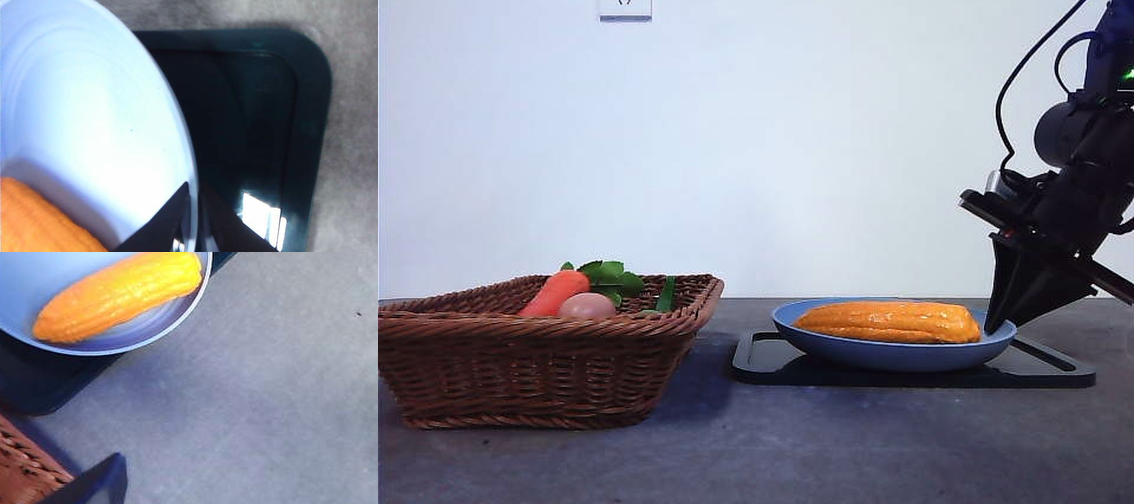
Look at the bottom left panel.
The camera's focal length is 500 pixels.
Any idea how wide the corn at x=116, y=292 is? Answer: The true width of the corn at x=116, y=292 is 4.7cm.
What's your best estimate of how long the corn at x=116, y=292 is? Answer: At full length, the corn at x=116, y=292 measures close to 14.4cm.
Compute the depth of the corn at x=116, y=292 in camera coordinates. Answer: The camera depth at the corn at x=116, y=292 is 39.5cm.
